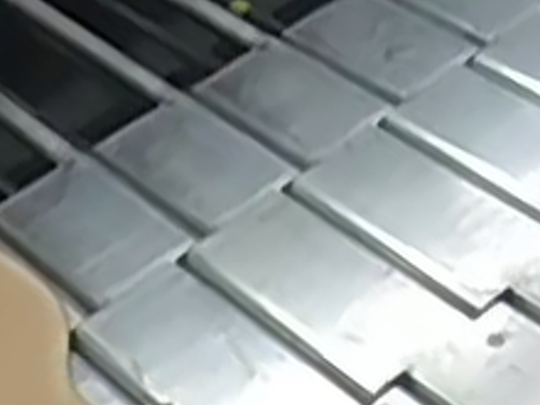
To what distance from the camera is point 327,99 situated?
732 mm

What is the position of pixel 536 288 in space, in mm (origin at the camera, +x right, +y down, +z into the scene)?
(115, 37, 616)

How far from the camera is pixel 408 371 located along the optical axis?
587 mm

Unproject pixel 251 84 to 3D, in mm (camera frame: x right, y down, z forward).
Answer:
(-9, -61, 750)

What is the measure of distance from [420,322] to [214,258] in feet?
0.34

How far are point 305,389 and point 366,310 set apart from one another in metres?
0.05

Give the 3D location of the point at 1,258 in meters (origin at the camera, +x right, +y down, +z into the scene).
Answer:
(-0.123, 0.026, 0.671)

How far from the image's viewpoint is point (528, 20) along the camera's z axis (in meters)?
0.77

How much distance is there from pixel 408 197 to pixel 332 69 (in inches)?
4.21

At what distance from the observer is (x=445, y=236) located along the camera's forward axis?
645 mm

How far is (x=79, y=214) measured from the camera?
689mm

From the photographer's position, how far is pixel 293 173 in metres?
0.70

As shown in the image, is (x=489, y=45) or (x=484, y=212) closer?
(x=484, y=212)

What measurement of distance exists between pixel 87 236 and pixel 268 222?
0.278 feet

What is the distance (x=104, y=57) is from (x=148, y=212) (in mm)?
132

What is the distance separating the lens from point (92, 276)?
65.7 cm

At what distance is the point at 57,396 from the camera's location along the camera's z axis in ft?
1.96

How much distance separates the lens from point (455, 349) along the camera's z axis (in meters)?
0.59
